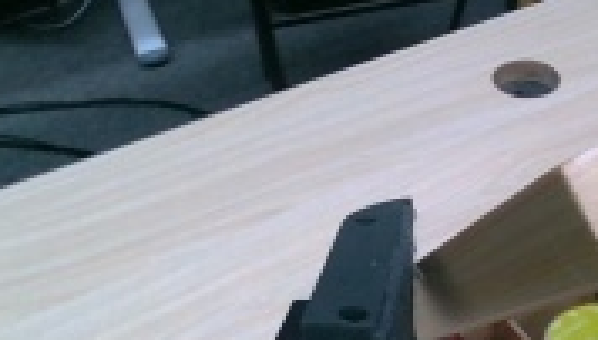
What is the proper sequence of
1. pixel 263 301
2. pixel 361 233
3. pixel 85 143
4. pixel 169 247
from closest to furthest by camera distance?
1. pixel 361 233
2. pixel 263 301
3. pixel 169 247
4. pixel 85 143

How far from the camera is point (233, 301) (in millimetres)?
406

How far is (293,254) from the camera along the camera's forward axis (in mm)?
426

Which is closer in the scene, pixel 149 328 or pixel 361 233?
pixel 361 233

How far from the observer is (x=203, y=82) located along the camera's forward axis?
5.717 ft

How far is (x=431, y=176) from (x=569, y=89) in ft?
0.45

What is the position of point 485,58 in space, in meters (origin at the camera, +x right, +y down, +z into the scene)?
(0.142, -0.085, 0.551)

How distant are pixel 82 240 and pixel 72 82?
1415mm

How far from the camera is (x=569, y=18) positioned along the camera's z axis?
1.900ft

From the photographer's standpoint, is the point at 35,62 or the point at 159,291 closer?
the point at 159,291

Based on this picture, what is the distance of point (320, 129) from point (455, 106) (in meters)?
0.10

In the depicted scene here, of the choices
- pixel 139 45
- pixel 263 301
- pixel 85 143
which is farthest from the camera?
pixel 139 45

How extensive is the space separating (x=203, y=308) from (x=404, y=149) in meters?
0.17

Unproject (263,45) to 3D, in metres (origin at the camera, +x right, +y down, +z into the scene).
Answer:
(-0.051, -0.204, 1.272)

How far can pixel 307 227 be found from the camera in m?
0.44

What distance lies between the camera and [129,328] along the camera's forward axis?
0.41 m

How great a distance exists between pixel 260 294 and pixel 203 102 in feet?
4.28

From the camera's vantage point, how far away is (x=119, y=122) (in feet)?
5.46

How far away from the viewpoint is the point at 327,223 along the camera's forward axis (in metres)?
0.44

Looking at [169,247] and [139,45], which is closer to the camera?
[169,247]

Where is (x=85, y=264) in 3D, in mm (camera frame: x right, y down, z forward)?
(-118, 55, 447)

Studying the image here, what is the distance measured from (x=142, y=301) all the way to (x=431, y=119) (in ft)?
0.72

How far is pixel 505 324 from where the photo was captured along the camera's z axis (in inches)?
10.82
